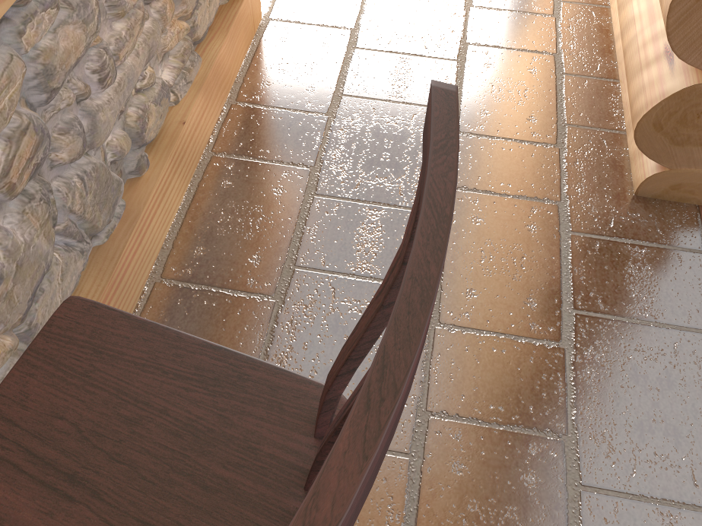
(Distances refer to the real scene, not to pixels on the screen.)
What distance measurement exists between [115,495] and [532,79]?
7.57ft

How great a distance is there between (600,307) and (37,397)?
1596 millimetres

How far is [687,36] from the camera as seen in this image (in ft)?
5.85

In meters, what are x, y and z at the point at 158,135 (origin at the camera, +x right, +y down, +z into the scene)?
(-0.58, -0.39, 2.04)

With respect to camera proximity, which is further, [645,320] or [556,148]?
[556,148]

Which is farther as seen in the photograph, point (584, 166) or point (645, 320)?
point (584, 166)

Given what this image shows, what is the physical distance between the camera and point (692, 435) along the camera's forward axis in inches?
68.0

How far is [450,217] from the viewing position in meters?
0.38

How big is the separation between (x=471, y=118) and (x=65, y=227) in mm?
1484

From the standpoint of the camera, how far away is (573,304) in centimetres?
196

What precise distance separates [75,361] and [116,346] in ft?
0.17

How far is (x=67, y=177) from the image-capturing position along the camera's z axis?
1.56m

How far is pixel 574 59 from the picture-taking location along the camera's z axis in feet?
8.82

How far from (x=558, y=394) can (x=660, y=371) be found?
11.8 inches

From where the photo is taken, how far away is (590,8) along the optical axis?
2917 millimetres

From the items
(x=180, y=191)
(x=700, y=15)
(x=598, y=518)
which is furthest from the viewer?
(x=180, y=191)

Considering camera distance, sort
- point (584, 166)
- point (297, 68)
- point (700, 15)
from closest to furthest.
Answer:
point (700, 15), point (584, 166), point (297, 68)

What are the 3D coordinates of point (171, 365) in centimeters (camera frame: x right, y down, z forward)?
(-22, 13, 84)

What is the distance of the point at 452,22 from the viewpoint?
9.25 feet

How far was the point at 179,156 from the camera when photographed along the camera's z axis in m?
2.07

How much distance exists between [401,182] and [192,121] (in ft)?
2.31

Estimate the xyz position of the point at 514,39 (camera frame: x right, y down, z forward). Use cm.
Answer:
(66, -91, 276)

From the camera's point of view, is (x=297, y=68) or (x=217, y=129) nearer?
(x=217, y=129)
